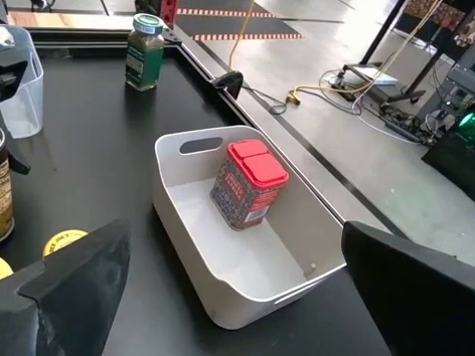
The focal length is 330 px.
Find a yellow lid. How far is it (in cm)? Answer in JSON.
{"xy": [60, 236], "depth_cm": 31.6}
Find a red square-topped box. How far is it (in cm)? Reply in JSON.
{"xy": [253, 175], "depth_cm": 33.9}
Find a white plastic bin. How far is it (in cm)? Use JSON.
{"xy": [256, 267], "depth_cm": 36.0}
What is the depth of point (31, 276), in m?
0.07
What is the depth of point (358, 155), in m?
2.35
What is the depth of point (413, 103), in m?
3.10
